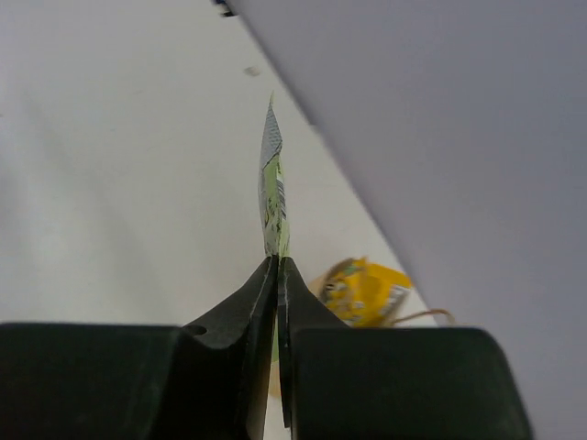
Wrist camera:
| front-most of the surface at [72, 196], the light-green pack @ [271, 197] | the light-green pack @ [271, 197] |
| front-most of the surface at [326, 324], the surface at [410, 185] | the surface at [326, 324] |
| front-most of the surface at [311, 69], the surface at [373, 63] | the surface at [373, 63] |
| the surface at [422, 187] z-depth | 60.4 cm |
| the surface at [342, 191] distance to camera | 68.8 cm |
